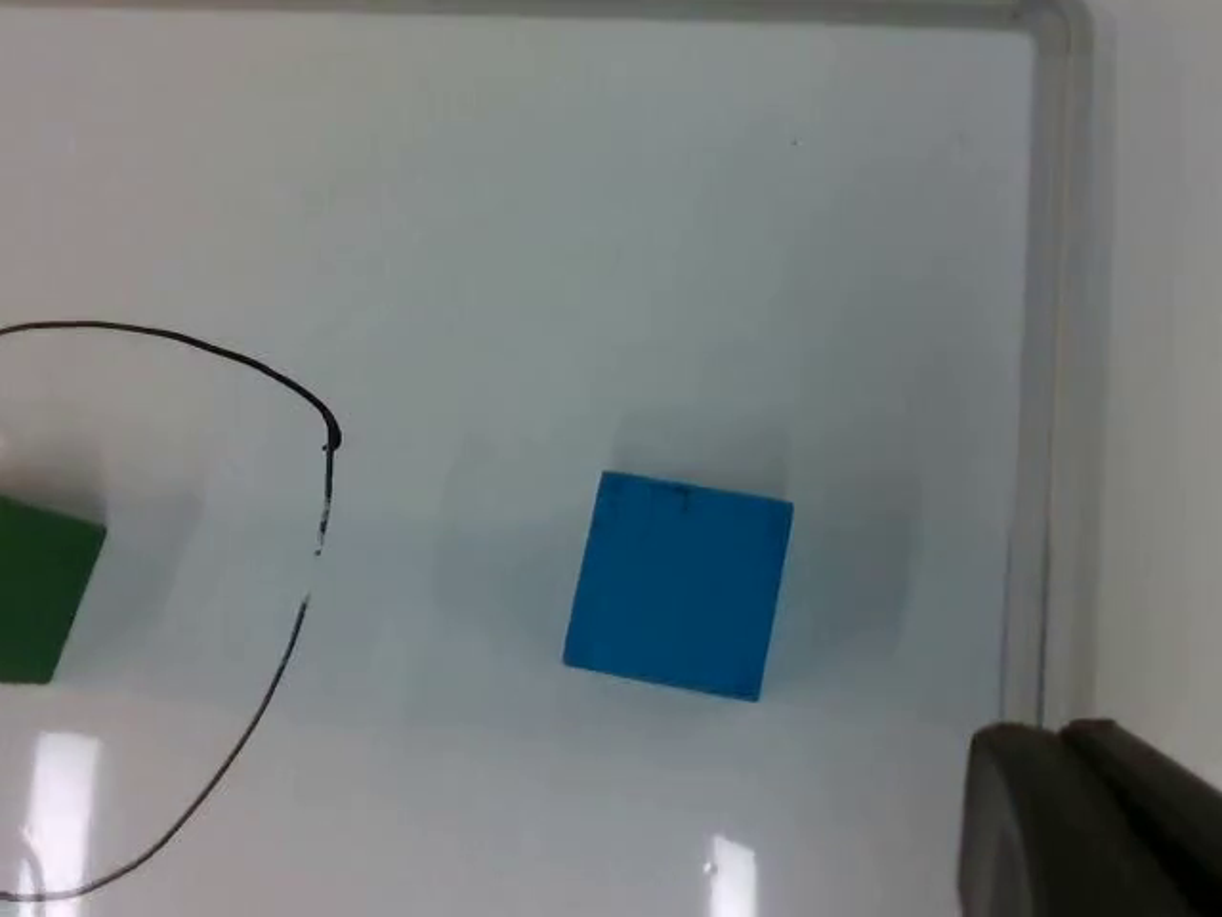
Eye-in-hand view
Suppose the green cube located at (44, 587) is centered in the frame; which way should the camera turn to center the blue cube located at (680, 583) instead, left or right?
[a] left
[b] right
b
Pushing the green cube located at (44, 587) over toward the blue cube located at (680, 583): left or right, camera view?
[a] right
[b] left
a
